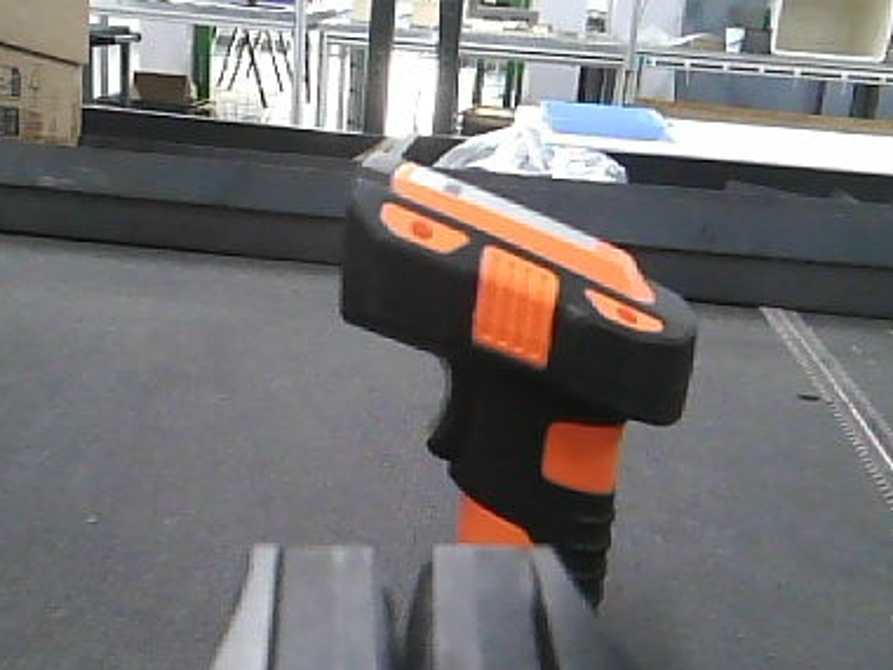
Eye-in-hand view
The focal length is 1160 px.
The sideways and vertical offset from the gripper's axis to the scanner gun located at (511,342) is 30mm to the right and 45mm down.
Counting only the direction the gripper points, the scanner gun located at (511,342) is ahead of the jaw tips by 183mm.
